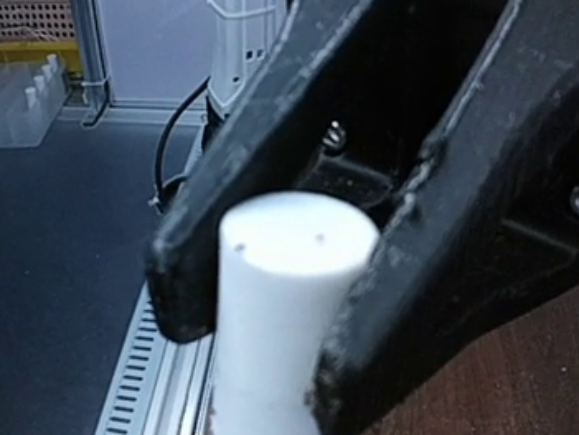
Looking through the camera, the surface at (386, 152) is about 11 cm away.
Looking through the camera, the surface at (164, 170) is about 70 cm away.
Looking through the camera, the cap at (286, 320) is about 6 cm away.
